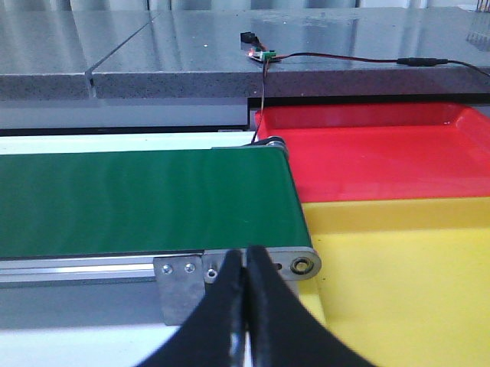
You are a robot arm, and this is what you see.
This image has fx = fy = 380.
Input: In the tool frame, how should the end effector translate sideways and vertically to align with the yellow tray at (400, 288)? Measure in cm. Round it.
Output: Move the gripper 13 centimeters right and 13 centimeters down.
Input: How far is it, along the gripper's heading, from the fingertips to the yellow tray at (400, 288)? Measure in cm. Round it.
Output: 16 centimeters ahead.
